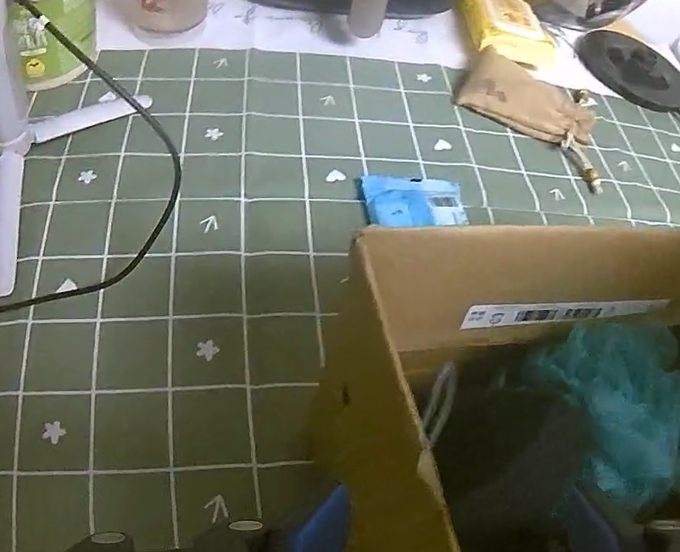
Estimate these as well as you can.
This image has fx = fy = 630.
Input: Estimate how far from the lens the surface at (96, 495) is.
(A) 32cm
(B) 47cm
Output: A
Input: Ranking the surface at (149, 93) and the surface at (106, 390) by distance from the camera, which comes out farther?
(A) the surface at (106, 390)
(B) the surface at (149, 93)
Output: B
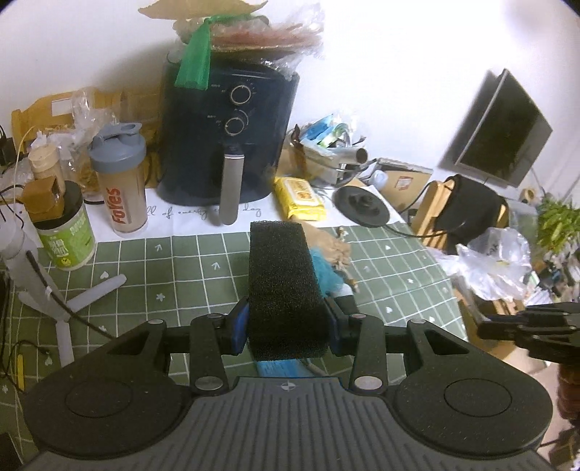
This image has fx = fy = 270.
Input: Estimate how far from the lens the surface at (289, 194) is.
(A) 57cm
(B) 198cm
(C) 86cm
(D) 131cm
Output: A
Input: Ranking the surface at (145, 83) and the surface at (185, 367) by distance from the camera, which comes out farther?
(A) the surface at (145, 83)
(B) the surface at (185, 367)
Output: A
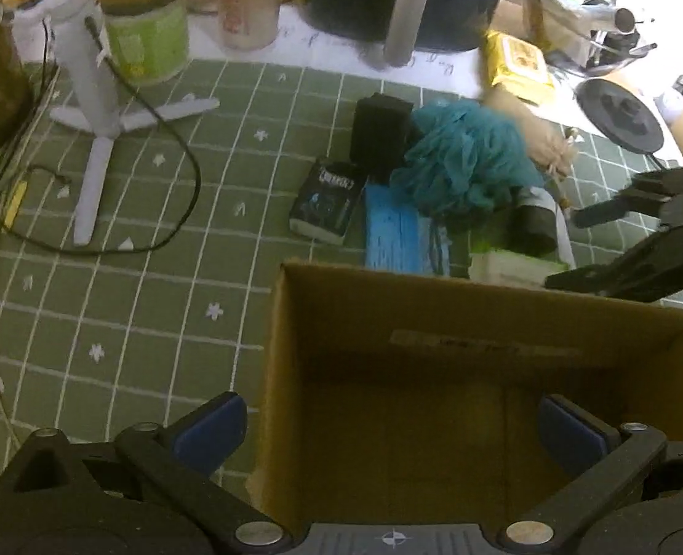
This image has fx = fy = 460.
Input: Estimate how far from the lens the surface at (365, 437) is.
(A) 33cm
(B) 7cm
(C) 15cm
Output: A
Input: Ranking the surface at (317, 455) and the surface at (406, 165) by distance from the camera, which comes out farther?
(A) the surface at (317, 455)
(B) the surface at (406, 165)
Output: B
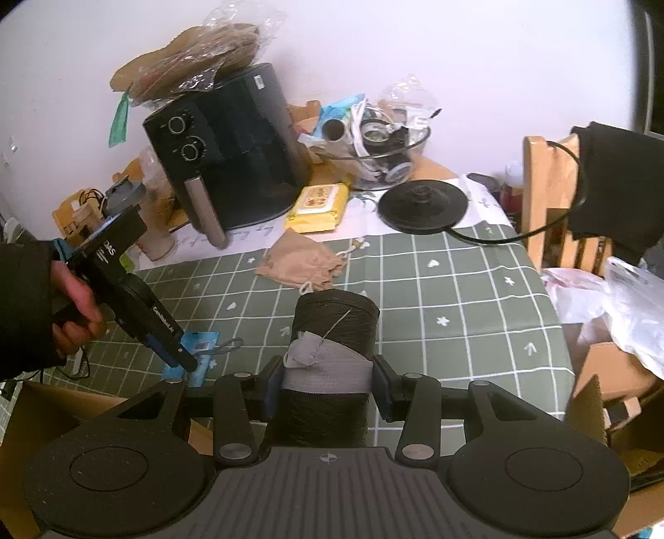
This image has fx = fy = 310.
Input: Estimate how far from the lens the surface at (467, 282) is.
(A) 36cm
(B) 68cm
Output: A
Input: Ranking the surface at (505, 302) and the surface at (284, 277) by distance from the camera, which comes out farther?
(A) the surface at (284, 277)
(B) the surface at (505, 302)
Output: A
